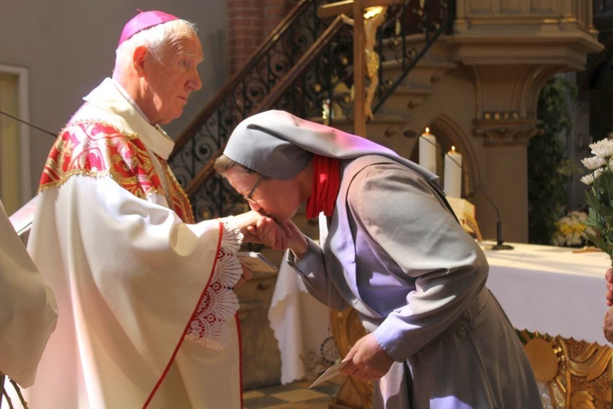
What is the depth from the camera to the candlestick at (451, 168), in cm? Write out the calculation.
Edge pixels: (453, 145), (452, 197)
Physical size across the view ≈ 29.4 cm
Apparent size = sqrt((453 - 452)^2 + (197 - 145)^2) = 52 px
Focal length ≈ 810 px
Depth = focal length * physical size / apparent size = 810 * 29.4 / 52 = 458.0 cm
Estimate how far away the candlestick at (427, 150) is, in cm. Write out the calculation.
Edge pixels: (427, 127), (427, 170)
Physical size across the view ≈ 24.0 cm
Apparent size = 170 - 127 = 43 px
Depth = focal length * physical size / apparent size = 810 * 24.0 / 43 = 452.1 cm
